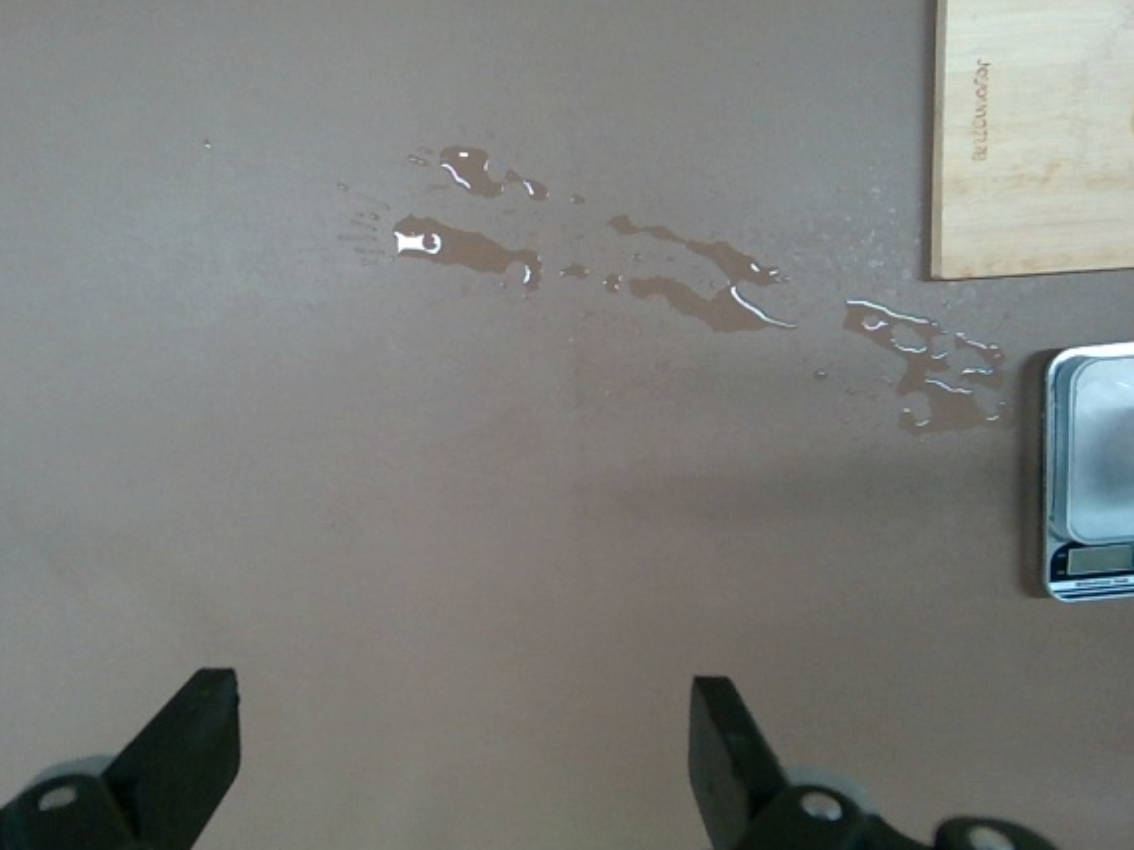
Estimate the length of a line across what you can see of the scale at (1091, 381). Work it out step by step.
True size ≈ 20.3 cm
Edges: (1093, 347), (1093, 599)
Size in pixels = 599 - 347 = 252 px
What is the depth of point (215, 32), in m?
0.565
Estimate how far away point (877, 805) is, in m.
0.665
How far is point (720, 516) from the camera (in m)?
0.624
